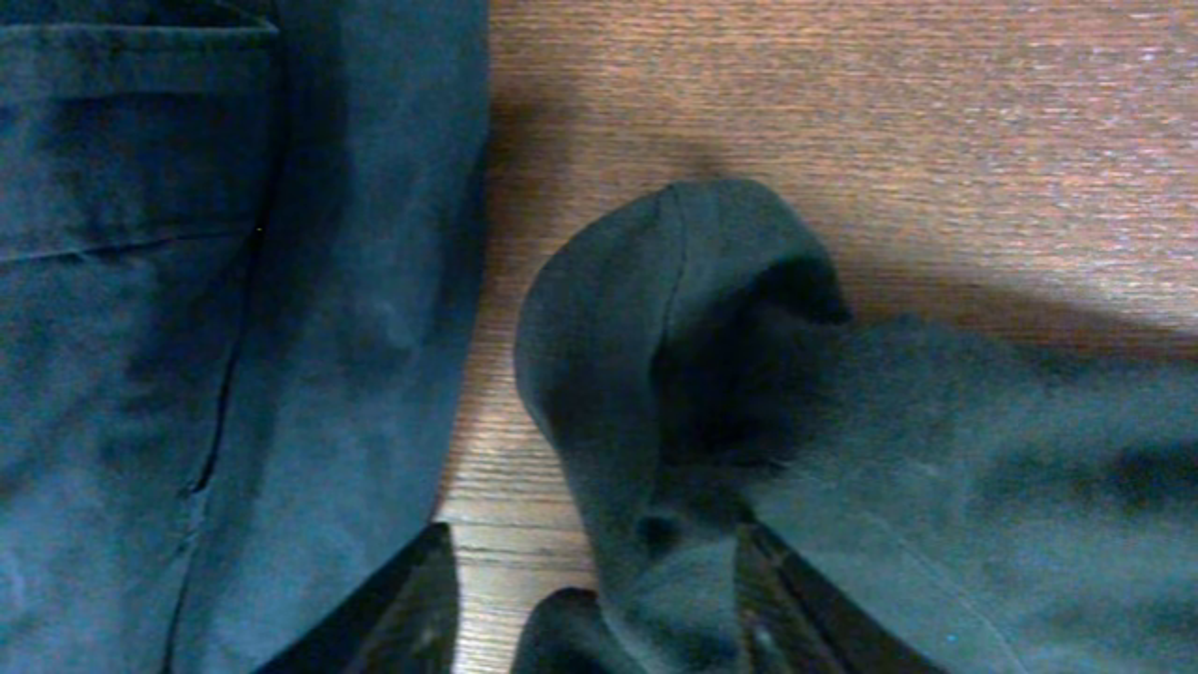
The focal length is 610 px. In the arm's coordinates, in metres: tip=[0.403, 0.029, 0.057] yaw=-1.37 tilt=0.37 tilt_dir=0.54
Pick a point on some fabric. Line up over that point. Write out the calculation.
Fabric: pixel (966, 467)
Going straight down, the gripper lands at: (628, 442)
Error right in the image ≈ 0.080 m
Error up in the image ≈ -0.001 m
Image right, in the arm's axes = (cos(yaw), sin(yaw)) = (cos(-1.37), sin(-1.37)) = (0.199, -0.980)
Image up, in the arm's axes = (-sin(yaw), cos(yaw)) = (0.980, 0.199)
Move = error right × image right + error up × image up = 0.080 × (0.199, -0.980) + (-0.001) × (0.980, 0.199) = (0.015, -0.079) m
Goal = tip + move = (0.403, 0.029) + (0.015, -0.079) = (0.418, -0.050) m
Length of the move = √(0.015² + (-0.079)²) = 0.080 m
Lined up before moving (within 0.02 m)? 0.080 ≥ 0.02, so no
